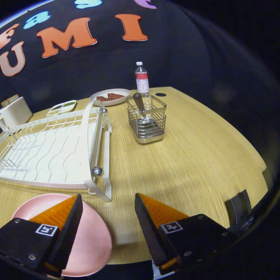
Input: What's the depth of the spot at pixel [90, 220] in this frame?
Output: 147 mm
Input: is the camera less than 110 mm away from the wooden table at [195, 163]
Write 1 for yes and 0 for no.
Output: 0
Input: Where along the depth axis is the small divided dish at [61, 107], counting from the camera?
Output: 508 mm
Input: Depth reading at the white toaster at [12, 112]?
Output: 350 mm
